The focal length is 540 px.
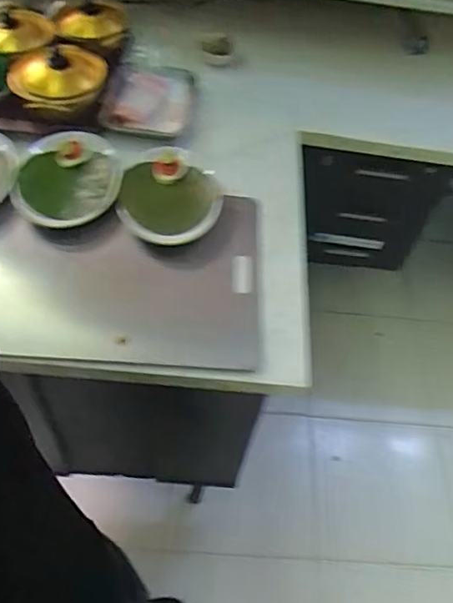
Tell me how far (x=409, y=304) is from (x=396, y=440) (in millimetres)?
535

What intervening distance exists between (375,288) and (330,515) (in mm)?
766

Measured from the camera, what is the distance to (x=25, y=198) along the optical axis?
0.987m

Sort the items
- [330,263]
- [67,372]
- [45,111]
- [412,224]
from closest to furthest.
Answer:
[67,372] < [45,111] < [412,224] < [330,263]

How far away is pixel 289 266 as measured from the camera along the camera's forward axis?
3.297ft

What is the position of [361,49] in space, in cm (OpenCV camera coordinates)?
(35.8, -66.7, 140.2)

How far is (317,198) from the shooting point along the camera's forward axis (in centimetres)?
145.8

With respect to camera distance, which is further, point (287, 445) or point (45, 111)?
point (287, 445)

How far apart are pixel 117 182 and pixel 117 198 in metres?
0.035

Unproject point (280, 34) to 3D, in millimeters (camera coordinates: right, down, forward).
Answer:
(142, -699, 1392)

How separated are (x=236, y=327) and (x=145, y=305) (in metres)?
0.158

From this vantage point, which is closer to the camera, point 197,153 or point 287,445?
point 197,153

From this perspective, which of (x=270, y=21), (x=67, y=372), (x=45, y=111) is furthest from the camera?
(x=270, y=21)

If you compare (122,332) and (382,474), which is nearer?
(122,332)

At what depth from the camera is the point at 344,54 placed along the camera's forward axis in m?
1.403

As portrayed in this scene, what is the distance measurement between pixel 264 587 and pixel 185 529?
241 millimetres

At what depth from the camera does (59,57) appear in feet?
3.651

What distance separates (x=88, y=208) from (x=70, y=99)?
0.290m

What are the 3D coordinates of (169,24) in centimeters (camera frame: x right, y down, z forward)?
(-13.5, -66.1, 127.5)

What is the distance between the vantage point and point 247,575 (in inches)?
53.07

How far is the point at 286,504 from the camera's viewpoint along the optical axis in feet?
5.052

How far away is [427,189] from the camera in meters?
1.405

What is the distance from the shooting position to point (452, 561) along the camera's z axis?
4.669ft
